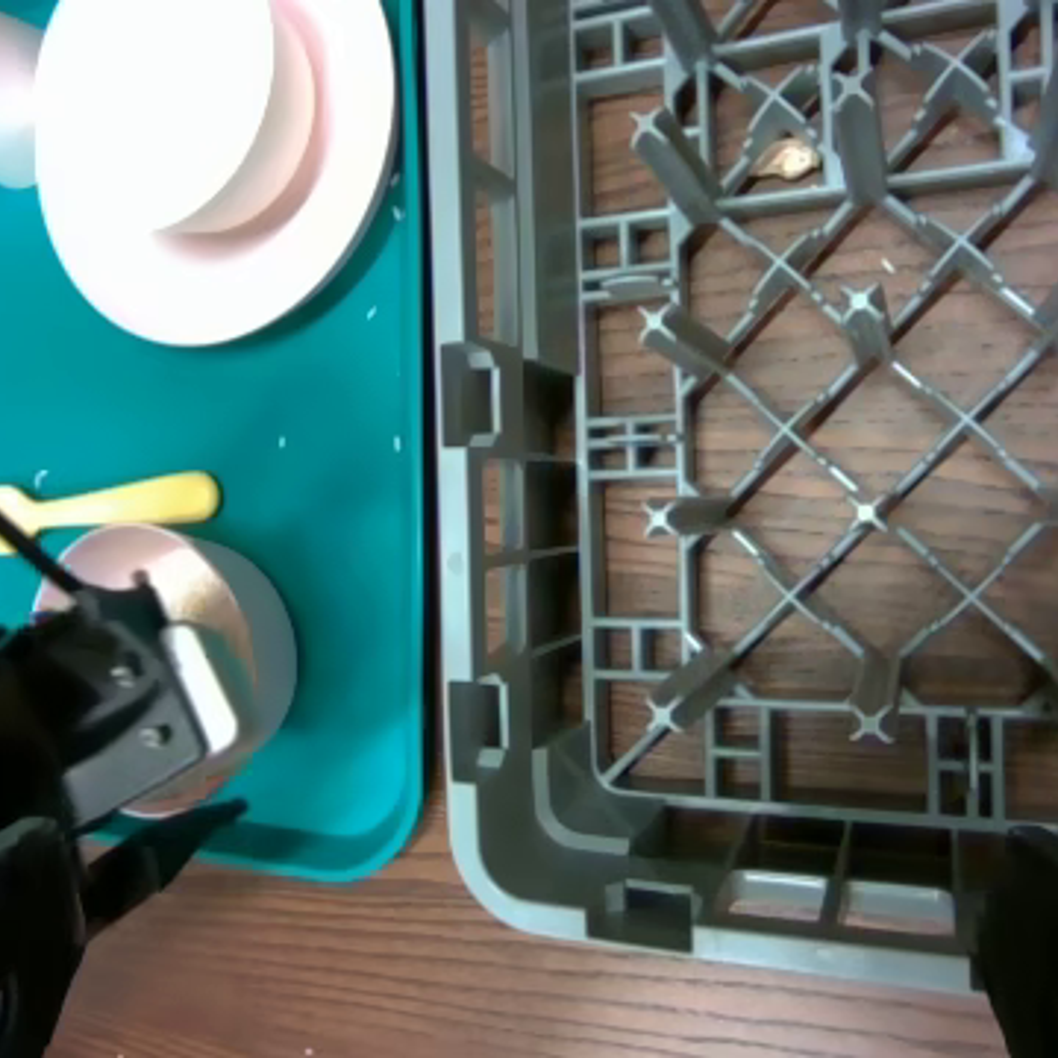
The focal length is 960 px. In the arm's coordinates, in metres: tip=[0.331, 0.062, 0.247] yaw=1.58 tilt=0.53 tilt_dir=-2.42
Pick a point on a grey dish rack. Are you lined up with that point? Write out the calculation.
Grey dish rack: at (603, 821)
Going straight down, the gripper lands at: (790, 605)
Offset right in the picture ≈ -0.055 m
Offset up in the picture ≈ -0.071 m
Picture right, in the arm's axes = (cos(yaw), sin(yaw)) = (cos(1.58), sin(1.58)) = (-0.009, 1.000)
Picture up, in the arm's axes = (-sin(yaw), cos(yaw)) = (-1.000, -0.009)
Move = offset right × picture right + offset up × picture up = -0.055 × (-0.009, 1.000) + (-0.071) × (-1.000, -0.009) = (0.071, -0.054) m
Goal = tip + move = (0.331, 0.062) + (0.071, -0.054) = (0.402, 0.008) m
Distance to move = √(0.071² + (-0.054)²) = 0.089 m
Lined up (within 0.02 m)? 0.089 ≥ 0.02, so no
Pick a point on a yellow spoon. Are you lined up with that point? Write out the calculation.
Yellow spoon: at (177, 498)
Going straight down, the gripper lands at: (790, 605)
Offset right in the picture ≈ -0.260 m
Offset up in the picture ≈ 0.034 m
Picture right, in the arm's axes = (cos(yaw), sin(yaw)) = (cos(1.58), sin(1.58)) = (-0.009, 1.000)
Picture up, in the arm's axes = (-sin(yaw), cos(yaw)) = (-1.000, -0.009)
Move = offset right × picture right + offset up × picture up = -0.260 × (-0.009, 1.000) + 0.034 × (-1.000, -0.009) = (-0.032, -0.260) m
Goal = tip + move = (0.331, 0.062) + (-0.032, -0.260) = (0.299, -0.198) m
Distance to move = √((-0.032)² + (-0.260)²) = 0.262 m
Lined up (within 0.02 m)? 0.262 ≥ 0.02, so no
